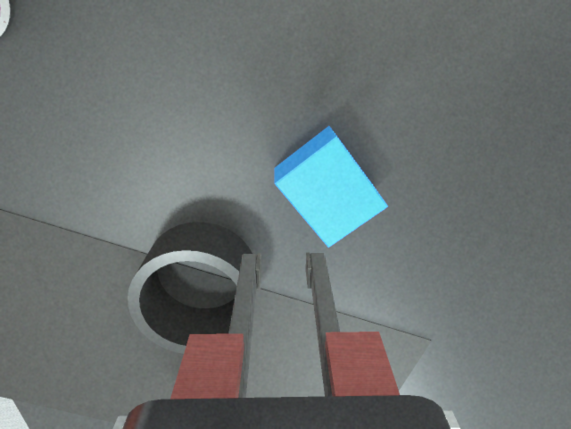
* **gripper approach offset of the block:** 9.1 centimetres
* **the block above/below tool axis (wrist cam):** up 0.3 centimetres
* **the roll of tape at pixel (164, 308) height off gripper centerline, wrist view:** down 10.8 centimetres
* **axial distance tip to the roll of tape:** 10.5 centimetres
* **Up or down in image to aim the gripper at the spot at pixel (346, 63):** up
* **the spot at pixel (319, 59) offset from fingertips:** right 2.6 centimetres, then up 8.3 centimetres, then forward 13.1 centimetres
